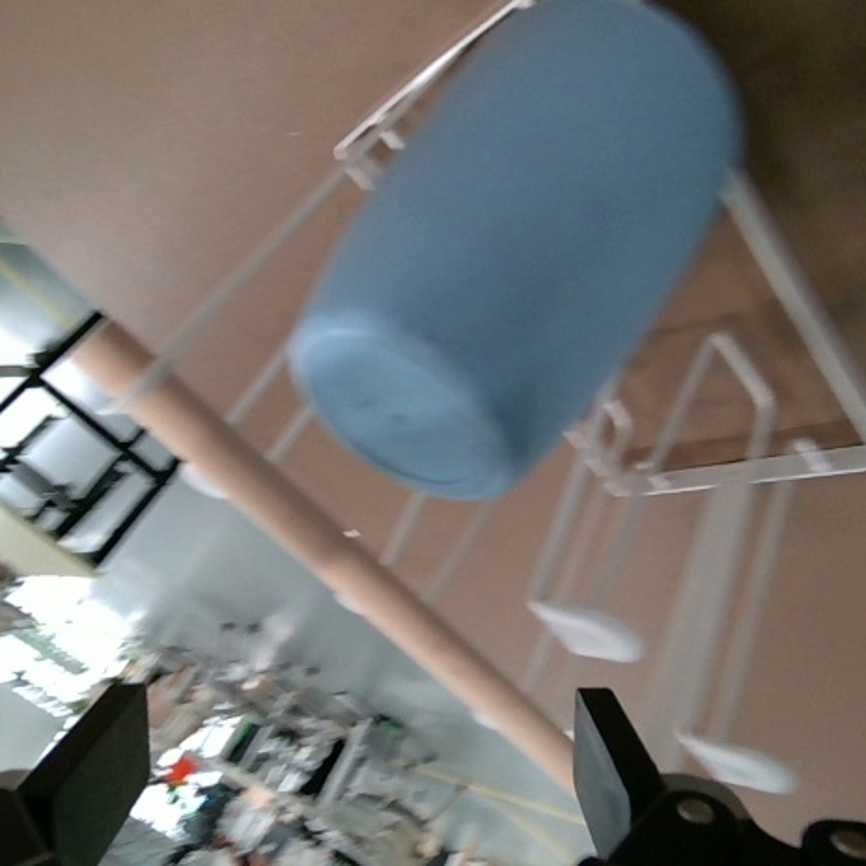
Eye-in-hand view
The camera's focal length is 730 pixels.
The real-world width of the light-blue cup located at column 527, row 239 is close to 7.5 cm.
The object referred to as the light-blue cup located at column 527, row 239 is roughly 13.7 cm long.
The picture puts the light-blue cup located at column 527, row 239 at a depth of 15.6 cm.
